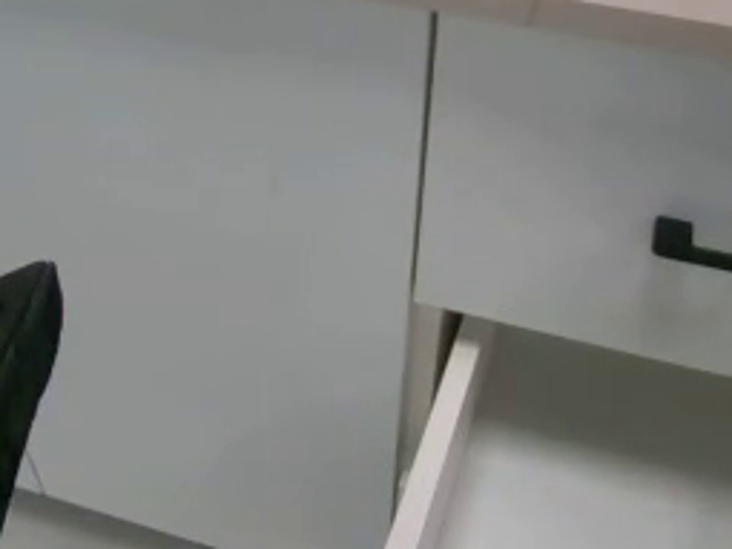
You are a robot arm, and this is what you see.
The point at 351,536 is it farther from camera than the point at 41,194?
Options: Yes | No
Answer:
Yes
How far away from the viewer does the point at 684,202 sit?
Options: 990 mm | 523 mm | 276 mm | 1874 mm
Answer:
523 mm
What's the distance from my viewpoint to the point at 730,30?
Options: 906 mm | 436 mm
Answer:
436 mm
